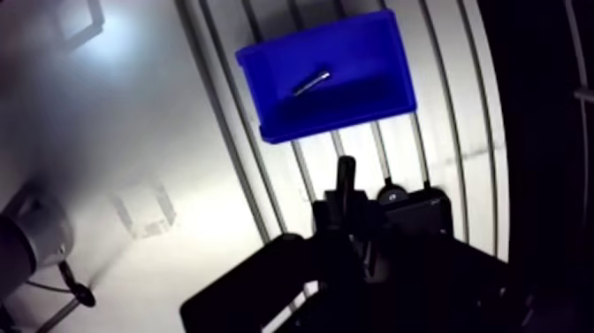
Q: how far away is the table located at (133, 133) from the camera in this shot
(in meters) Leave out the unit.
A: 0.423
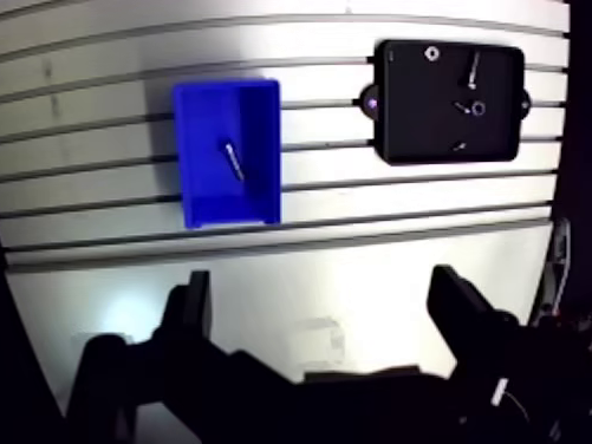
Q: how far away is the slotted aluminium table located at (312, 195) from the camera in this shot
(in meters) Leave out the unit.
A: 0.553
